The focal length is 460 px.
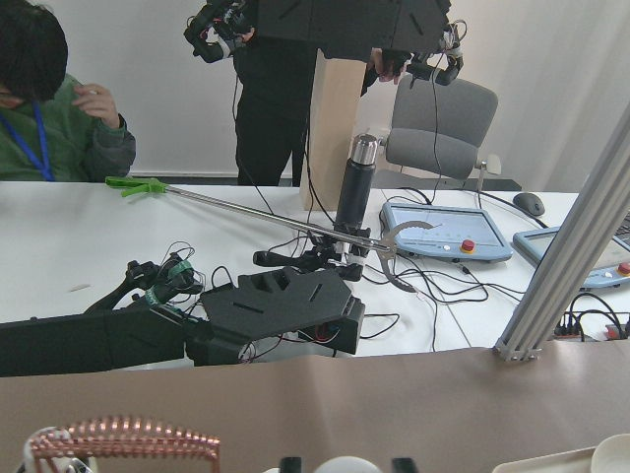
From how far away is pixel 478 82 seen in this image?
8.764ft

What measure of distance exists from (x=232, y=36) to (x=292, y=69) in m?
0.31

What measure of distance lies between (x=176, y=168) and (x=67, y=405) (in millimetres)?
2208

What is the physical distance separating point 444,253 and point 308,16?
605 millimetres

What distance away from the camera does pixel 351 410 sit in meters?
0.63

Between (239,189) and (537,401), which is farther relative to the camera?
(239,189)

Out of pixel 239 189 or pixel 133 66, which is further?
pixel 133 66

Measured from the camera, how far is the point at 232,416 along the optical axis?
23.50 inches

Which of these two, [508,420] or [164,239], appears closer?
[508,420]

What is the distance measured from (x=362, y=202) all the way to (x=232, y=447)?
0.70 m

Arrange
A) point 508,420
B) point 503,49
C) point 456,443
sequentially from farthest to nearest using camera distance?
1. point 503,49
2. point 508,420
3. point 456,443

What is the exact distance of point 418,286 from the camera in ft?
3.38

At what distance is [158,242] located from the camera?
3.387 feet

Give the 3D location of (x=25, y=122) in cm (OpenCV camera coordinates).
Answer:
(-74.4, -29.8, 116.8)

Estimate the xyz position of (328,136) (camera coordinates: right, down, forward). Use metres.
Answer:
(0.031, -0.248, 1.106)

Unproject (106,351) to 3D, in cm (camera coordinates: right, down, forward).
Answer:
(-31.1, 16.7, 68.1)

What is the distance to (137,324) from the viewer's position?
2.201 ft

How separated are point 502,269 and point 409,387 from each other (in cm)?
57.5

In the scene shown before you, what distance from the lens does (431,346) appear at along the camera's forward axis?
887 mm

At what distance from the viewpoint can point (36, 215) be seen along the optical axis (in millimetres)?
1057

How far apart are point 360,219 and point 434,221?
0.675 ft

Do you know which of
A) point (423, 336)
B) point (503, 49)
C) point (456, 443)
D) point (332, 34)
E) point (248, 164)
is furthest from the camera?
point (503, 49)

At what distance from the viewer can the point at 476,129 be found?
6.797 feet
